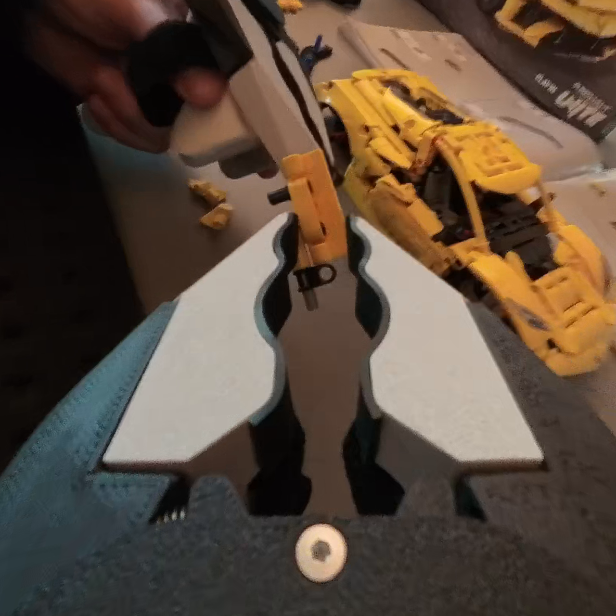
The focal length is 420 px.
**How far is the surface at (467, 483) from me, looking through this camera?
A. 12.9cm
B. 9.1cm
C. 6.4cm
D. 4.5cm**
C.

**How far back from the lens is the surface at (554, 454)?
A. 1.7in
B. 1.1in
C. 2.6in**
C.

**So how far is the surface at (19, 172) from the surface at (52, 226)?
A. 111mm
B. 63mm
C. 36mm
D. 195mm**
C.

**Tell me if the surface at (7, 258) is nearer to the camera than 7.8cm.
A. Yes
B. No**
B.

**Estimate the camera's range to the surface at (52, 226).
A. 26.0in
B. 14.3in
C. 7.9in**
C.

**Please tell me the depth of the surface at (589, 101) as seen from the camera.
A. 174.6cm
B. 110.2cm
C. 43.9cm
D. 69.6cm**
C.

